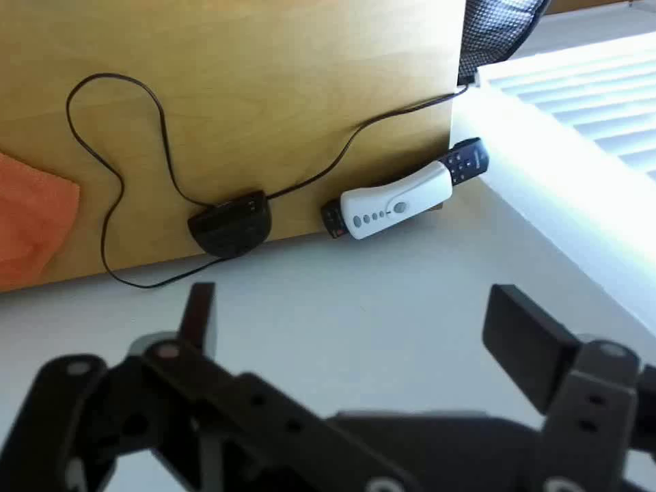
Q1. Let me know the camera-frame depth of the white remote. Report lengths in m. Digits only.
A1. 0.61

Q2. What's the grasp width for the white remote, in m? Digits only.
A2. 0.05

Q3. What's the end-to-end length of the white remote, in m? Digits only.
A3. 0.14

